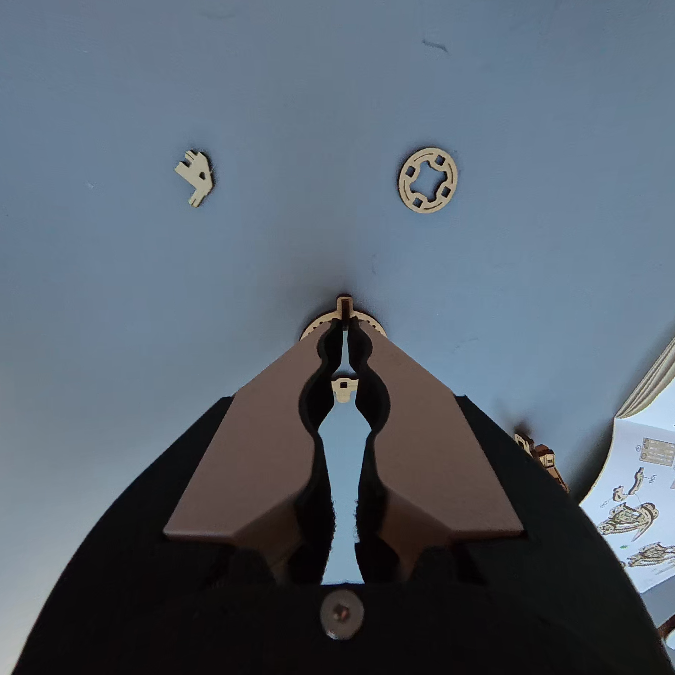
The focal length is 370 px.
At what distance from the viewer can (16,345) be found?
155 mm

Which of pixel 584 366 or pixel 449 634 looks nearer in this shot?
pixel 449 634

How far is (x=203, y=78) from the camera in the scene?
123 millimetres

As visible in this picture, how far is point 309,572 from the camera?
22.5cm

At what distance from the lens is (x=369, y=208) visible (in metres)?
0.143

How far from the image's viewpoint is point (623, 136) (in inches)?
5.47

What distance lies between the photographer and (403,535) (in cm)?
6.7

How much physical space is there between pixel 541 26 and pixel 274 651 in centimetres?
17.6

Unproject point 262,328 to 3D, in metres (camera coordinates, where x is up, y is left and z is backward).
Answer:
(0.003, 0.032, -0.160)

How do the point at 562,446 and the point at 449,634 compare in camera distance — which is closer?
the point at 449,634

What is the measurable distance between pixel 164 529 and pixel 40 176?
130 mm

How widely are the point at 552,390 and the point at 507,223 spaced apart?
9.2 centimetres

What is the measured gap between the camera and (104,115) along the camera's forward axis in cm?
12.5

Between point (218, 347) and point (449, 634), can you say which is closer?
point (449, 634)

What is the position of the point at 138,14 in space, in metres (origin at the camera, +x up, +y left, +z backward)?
(0.093, 0.058, -0.116)

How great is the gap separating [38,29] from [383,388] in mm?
143

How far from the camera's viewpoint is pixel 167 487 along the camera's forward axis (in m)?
0.072

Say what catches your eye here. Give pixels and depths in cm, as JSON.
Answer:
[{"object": "small wooden peg", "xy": [344, 305], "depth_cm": 15.4}, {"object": "desk", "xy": [336, 59], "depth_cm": 12.4}]
